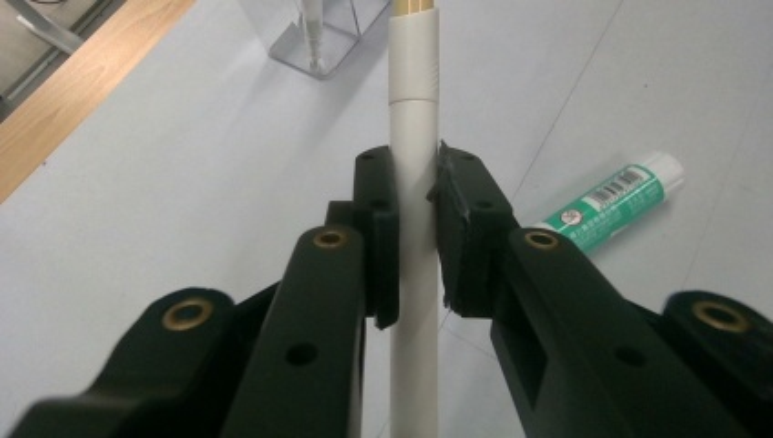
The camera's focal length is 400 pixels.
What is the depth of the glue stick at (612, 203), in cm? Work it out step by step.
Actual span ≈ 2.3 cm
Opposite edges: (600, 184), (626, 224)
Span in the image = √((626 − 600)² + (224 − 184)²) = 48 px
Depth = focal length × actual span ÷ span in the image = 400 × 2.3 ÷ 48 = 19.2 cm
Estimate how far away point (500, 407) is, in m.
0.19
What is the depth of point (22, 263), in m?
0.26
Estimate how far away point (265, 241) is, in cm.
23.6
